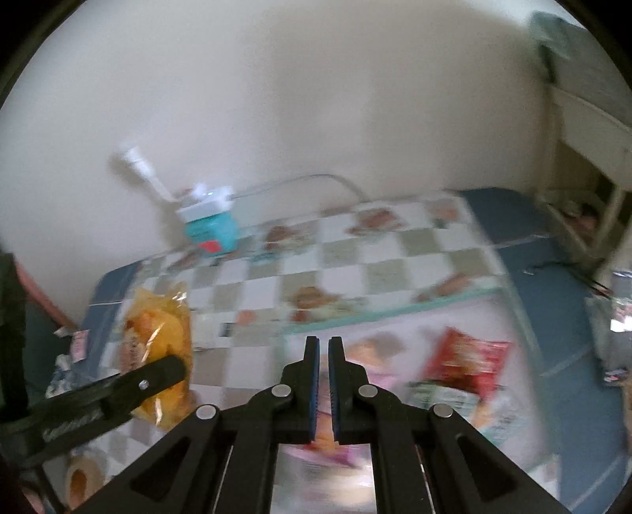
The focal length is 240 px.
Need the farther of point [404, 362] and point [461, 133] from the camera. point [461, 133]
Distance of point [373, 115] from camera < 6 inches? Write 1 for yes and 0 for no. 0
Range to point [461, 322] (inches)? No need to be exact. 11 inches
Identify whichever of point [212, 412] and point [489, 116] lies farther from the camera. point [489, 116]
